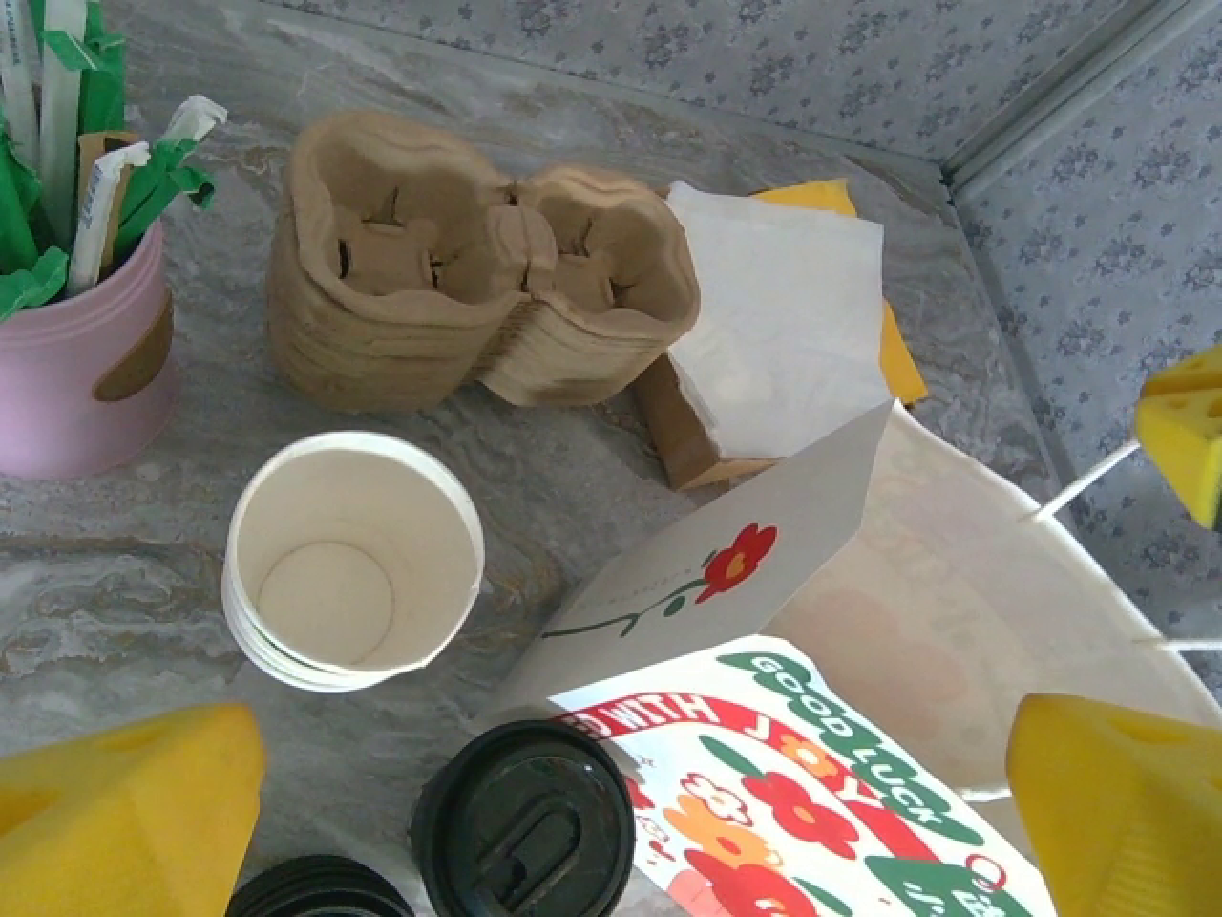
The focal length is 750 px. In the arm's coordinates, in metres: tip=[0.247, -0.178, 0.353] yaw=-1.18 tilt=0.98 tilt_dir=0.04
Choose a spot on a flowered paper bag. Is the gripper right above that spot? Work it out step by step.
Flowered paper bag: pixel (841, 803)
Where the gripper would land: (322, 797)
Offset right in the picture: about 0.138 m
Offset up in the picture: about -0.004 m
Picture right, in the arm's axes = (cos(yaw), sin(yaw)) = (cos(-1.18), sin(-1.18)) = (0.381, -0.925)
Picture up, in the arm's axes = (-sin(yaw), cos(yaw)) = (0.925, 0.381)
Move = offset right * picture right + offset up * picture up = 0.138 * (0.381, -0.925) + (-0.004) * (0.925, 0.381) = (0.049, -0.129) m
New position = tip + move = (0.247, -0.178) + (0.049, -0.129) = (0.296, -0.307) m
Distance to move = sqrt(0.049^2 + (-0.129)^2) = 0.138 m
Lined up (within 0.02 m)? 0.138 >= 0.02, so no
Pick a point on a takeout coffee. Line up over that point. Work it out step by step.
Takeout coffee: pixel (526, 826)
Where the gripper would land: (322, 797)
Offset right in the picture: about 0.063 m
Offset up in the picture: about -0.012 m
Picture right, in the arm's axes = (cos(yaw), sin(yaw)) = (cos(-1.18), sin(-1.18)) = (0.381, -0.925)
Picture up, in the arm's axes = (-sin(yaw), cos(yaw)) = (0.925, 0.381)
Move = offset right * picture right + offset up * picture up = 0.063 * (0.381, -0.925) + (-0.012) * (0.925, 0.381) = (0.013, -0.063) m
New position = tip + move = (0.247, -0.178) + (0.013, -0.063) = (0.260, -0.241) m
Distance to move = sqrt(0.013^2 + (-0.063)^2) = 0.064 m
Lined up already (within 0.02 m)? 0.064 >= 0.02, so no
